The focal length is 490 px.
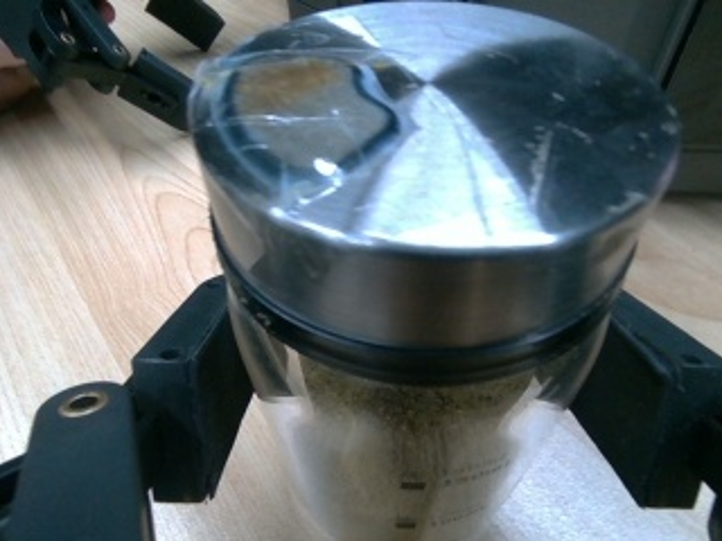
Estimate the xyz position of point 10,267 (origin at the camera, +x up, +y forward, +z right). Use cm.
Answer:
(0.1, 18.6, -13.4)

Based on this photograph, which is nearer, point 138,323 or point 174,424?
point 174,424

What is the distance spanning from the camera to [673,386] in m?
0.067

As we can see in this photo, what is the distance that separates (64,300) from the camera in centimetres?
17.5

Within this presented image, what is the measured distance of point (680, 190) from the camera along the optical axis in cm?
21.6

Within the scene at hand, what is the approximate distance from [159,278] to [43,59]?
93 mm

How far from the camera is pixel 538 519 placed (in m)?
0.133

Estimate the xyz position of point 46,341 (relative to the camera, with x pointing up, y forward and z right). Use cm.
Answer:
(-2.4, 16.4, -10.6)

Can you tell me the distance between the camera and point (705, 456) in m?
0.067

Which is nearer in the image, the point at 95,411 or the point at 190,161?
the point at 95,411

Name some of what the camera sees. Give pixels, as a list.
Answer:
- jar (427,282)

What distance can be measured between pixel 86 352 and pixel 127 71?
0.116 m

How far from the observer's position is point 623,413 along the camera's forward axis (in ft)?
0.250

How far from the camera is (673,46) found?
0.537ft

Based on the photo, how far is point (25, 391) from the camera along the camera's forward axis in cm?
15.2

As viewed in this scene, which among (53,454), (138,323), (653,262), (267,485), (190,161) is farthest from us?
(190,161)

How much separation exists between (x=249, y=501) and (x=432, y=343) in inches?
3.97

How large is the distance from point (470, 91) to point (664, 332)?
4.8 centimetres
